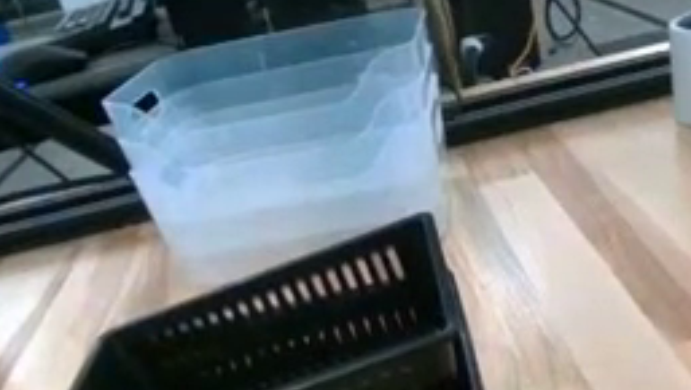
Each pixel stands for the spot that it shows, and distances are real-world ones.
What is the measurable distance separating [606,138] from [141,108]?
0.36 m

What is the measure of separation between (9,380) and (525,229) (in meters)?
0.33

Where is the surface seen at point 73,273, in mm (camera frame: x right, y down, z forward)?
(-206, 62, 702)

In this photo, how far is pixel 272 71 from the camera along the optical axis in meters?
0.67

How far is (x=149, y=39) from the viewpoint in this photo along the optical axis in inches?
53.10

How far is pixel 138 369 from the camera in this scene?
0.40 metres

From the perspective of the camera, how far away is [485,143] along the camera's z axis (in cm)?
76.1

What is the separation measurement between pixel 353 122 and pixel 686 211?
0.706 feet

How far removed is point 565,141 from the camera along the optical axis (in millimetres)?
717

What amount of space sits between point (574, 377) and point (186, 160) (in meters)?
0.30

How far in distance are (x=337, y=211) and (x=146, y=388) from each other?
20.8cm

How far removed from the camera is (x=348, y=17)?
67.4cm

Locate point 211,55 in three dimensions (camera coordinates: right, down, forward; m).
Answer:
(-0.094, -0.099, 0.672)

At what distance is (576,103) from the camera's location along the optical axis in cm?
78.4

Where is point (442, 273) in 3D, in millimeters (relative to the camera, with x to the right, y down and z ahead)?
(41, 33, 361)

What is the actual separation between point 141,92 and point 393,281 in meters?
0.28

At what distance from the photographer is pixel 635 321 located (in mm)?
412

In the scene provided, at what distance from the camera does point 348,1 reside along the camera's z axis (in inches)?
26.78
